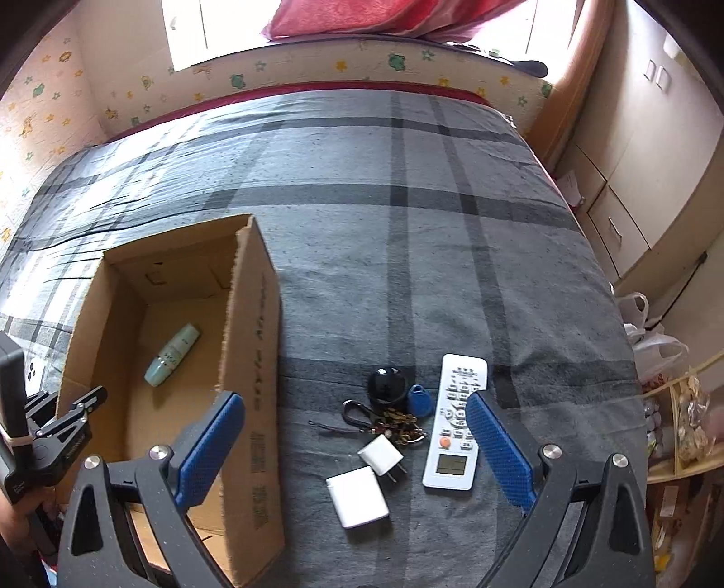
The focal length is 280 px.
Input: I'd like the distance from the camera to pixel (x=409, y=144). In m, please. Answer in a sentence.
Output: Pixel (x=409, y=144) lies at roughly 0.50 m from the camera.
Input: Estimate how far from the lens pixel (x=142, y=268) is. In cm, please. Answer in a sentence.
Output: From where the picture was taken, pixel (x=142, y=268) is about 26 cm away.
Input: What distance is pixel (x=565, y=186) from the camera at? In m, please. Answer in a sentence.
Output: In this image, the depth of pixel (x=565, y=186) is roughly 0.95 m.
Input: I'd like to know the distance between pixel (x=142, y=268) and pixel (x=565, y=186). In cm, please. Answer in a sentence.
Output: Measured point to point, pixel (x=142, y=268) and pixel (x=565, y=186) are 154 cm apart.
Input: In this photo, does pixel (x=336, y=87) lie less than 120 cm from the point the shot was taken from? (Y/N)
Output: Y
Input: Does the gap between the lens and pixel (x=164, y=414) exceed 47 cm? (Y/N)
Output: N
